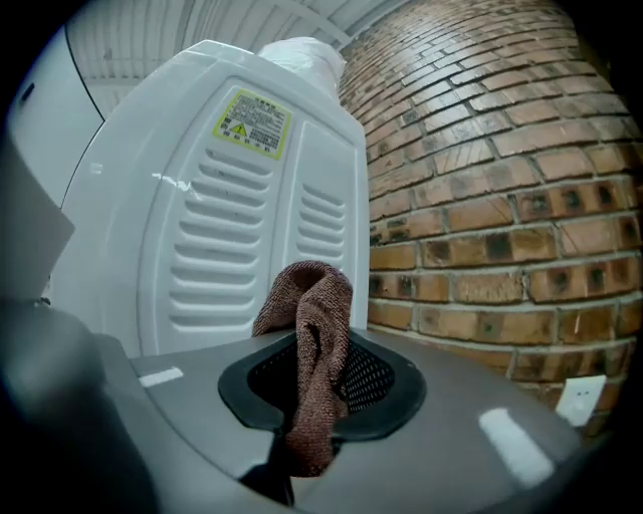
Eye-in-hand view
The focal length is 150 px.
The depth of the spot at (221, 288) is 8.2 cm.
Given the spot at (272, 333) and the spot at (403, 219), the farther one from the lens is the spot at (403, 219).
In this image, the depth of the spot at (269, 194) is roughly 10.7 cm.
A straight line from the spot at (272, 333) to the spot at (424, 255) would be 27.7 cm long.
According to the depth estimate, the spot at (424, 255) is 25.1 cm from the camera.
